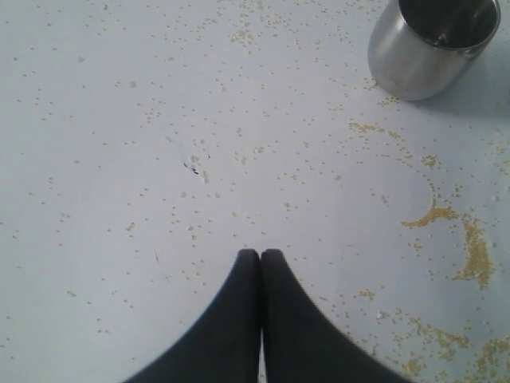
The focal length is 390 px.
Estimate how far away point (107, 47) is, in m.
0.33
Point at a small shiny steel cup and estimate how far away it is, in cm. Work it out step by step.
Position in the image: (425, 41)
Edges: (368, 50), (483, 50)
Size in the image = 483 − 368 = 115 px
Physical size ≈ 7.6 cm
Distance from the camera = focal length × physical size / size in the image = 390 × 7.6 / 115 = 25.8 cm
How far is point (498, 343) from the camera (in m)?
0.26
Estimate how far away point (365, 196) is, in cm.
29.0
